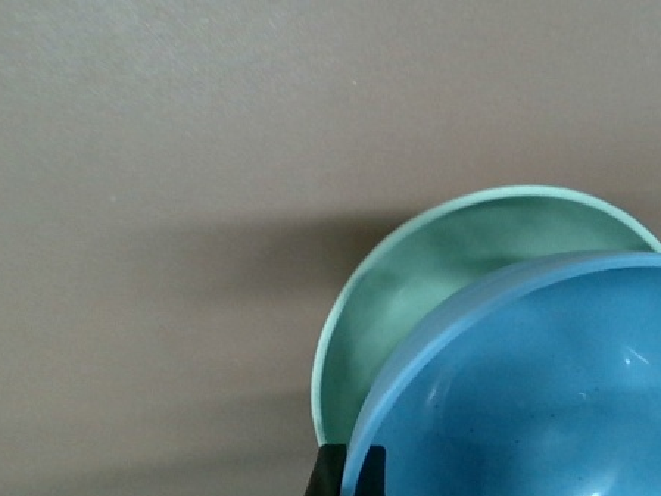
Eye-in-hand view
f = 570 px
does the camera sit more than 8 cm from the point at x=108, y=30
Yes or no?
yes
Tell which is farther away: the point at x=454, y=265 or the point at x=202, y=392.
the point at x=202, y=392
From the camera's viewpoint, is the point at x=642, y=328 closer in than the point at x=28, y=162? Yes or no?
yes
